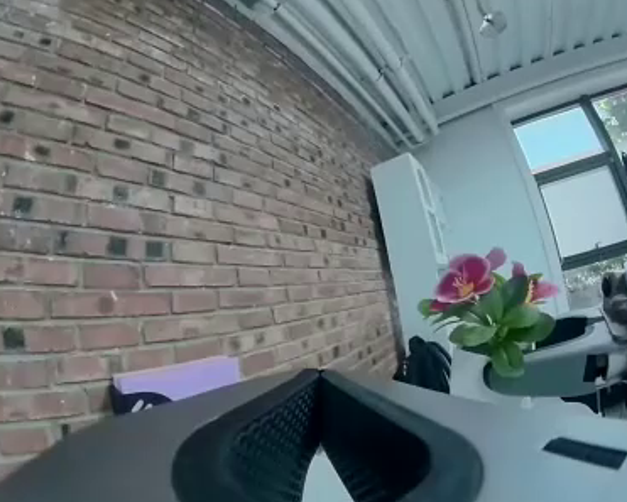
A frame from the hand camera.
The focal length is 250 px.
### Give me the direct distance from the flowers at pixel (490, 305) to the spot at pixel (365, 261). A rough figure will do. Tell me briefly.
Somewhere around 4ft.

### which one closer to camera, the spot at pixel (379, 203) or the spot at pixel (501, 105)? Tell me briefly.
The spot at pixel (379, 203) is nearer the lens.

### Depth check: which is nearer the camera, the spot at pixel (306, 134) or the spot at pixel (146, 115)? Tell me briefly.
I'd say the spot at pixel (146, 115).

